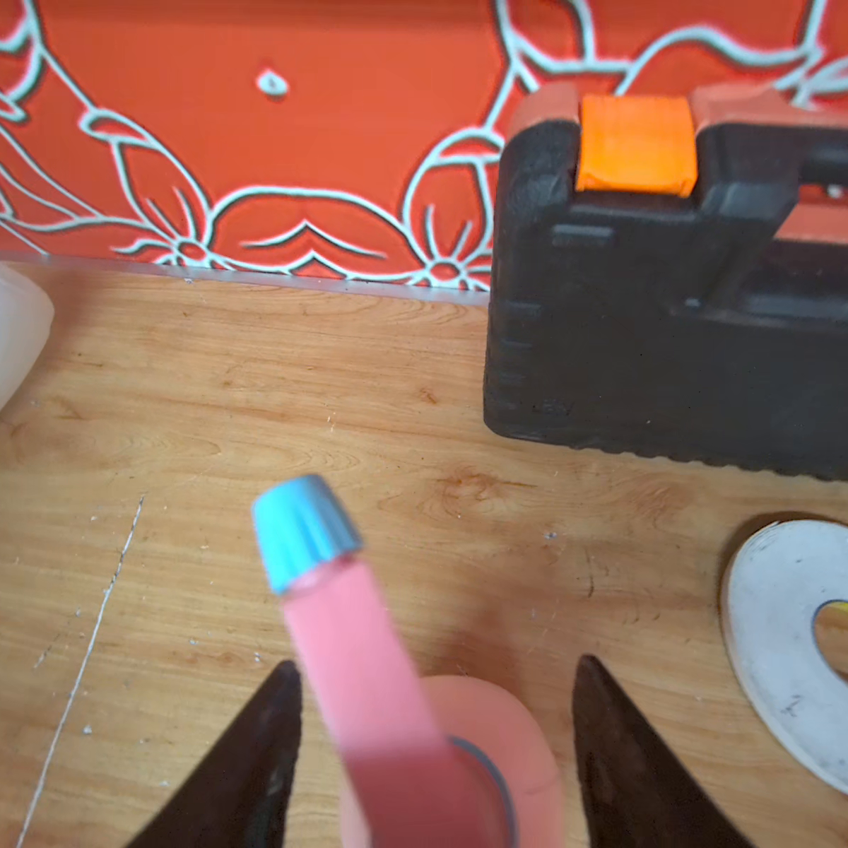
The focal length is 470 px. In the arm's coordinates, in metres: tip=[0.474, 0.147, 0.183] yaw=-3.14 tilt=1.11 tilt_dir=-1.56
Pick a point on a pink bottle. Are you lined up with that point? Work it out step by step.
Pink bottle: pixel (451, 767)
Where the gripper would land if it went straight down: (450, 749)
Gap right in the image ≈ 0.002 m
Gap up in the image ≈ -0.013 m
Image right, in the arm's axes = (cos(yaw), sin(yaw)) = (cos(-3.14), sin(-3.14)) = (-1.000, -0.002)
Image up, in the arm's axes = (-sin(yaw), cos(yaw)) = (0.002, -1.000)
Move = gap right × image right + gap up × image up = 0.002 × (-1.000, -0.002) + (-0.013) × (0.002, -1.000) = (-0.002, 0.013) m
New position = tip + move = (0.474, 0.147) + (-0.002, 0.013) = (0.472, 0.160) m
Length of the move = √((-0.002)² + 0.013²) = 0.013 m
Lined up (within 0.02 m)? 0.013 < 0.02, so yes
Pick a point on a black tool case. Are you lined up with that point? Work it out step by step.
Black tool case: pixel (687, 337)
Where the gripper would land if it went straight down: (450, 749)
Gap right in the image ≈ 0.097 m
Gap up in the image ≈ 0.123 m
Image right, in the arm's axes = (cos(yaw), sin(yaw)) = (cos(-3.14), sin(-3.14)) = (-1.000, -0.002)
Image up, in the arm's axes = (-sin(yaw), cos(yaw)) = (0.002, -1.000)
Move = gap right × image right + gap up × image up = 0.097 × (-1.000, -0.002) + 0.123 × (0.002, -1.000) = (-0.097, -0.123) m
New position = tip + move = (0.474, 0.147) + (-0.097, -0.123) = (0.377, 0.024) m
Length of the move = √((-0.097)² + (-0.123)²) = 0.157 m
Lined up (within 0.02 m)? 0.157 ≥ 0.02, so no
